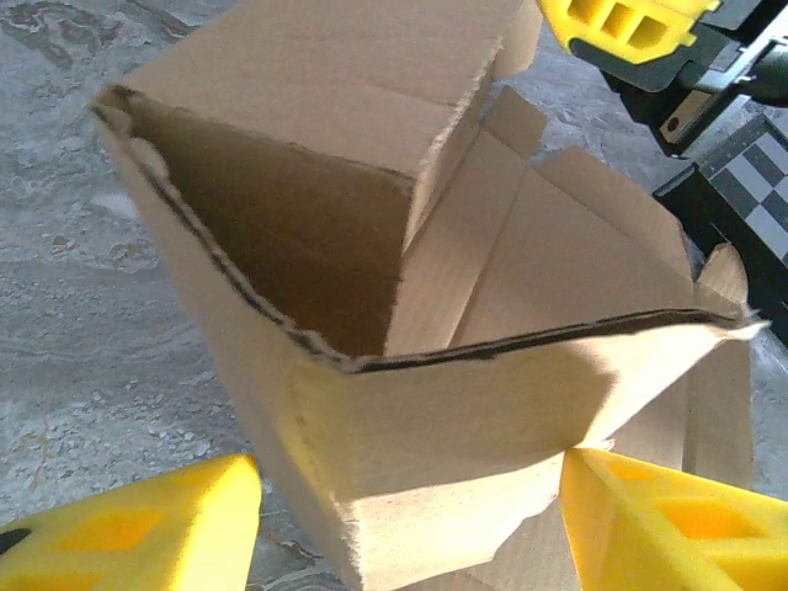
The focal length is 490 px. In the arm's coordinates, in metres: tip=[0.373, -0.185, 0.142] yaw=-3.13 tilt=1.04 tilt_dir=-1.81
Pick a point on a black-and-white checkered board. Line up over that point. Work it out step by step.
Black-and-white checkered board: pixel (754, 181)
Where the gripper would land: (406, 478)
Error right in the image: about 0.349 m
Error up in the image: about 0.274 m
Image right, in the arm's axes = (cos(yaw), sin(yaw)) = (cos(-3.13), sin(-3.13)) = (-1.000, -0.012)
Image up, in the arm's axes = (-sin(yaw), cos(yaw)) = (0.012, -1.000)
Move = error right * image right + error up * image up = 0.349 * (-1.000, -0.012) + 0.274 * (0.012, -1.000) = (-0.346, -0.278) m
New position = tip + move = (0.373, -0.185) + (-0.346, -0.278) = (0.027, -0.463) m
Length of the move = sqrt((-0.346)^2 + (-0.278)^2) = 0.444 m
Lined up to begin with (within 0.02 m)? 0.444 >= 0.02, so no
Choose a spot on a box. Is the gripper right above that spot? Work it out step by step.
Box: pixel (431, 313)
Where the gripper would land: (406, 478)
Error right in the image: about 0.064 m
Error up in the image: about 0.111 m
Image right, in the arm's axes = (cos(yaw), sin(yaw)) = (cos(-3.13), sin(-3.13)) = (-1.000, -0.012)
Image up, in the arm's axes = (-sin(yaw), cos(yaw)) = (0.012, -1.000)
Move = error right * image right + error up * image up = 0.064 * (-1.000, -0.012) + 0.111 * (0.012, -1.000) = (-0.063, -0.112) m
New position = tip + move = (0.373, -0.185) + (-0.063, -0.112) = (0.310, -0.297) m
Length of the move = sqrt((-0.063)^2 + (-0.112)^2) = 0.129 m
Lined up (within 0.02 m)? 0.129 >= 0.02, so no
